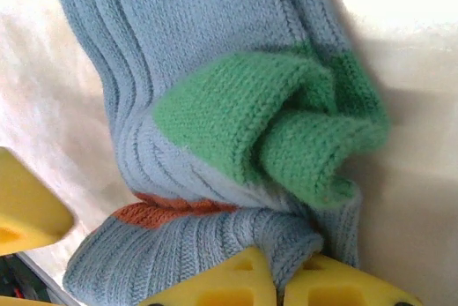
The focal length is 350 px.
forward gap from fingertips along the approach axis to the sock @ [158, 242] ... 0.5 in.
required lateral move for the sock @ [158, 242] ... Left.
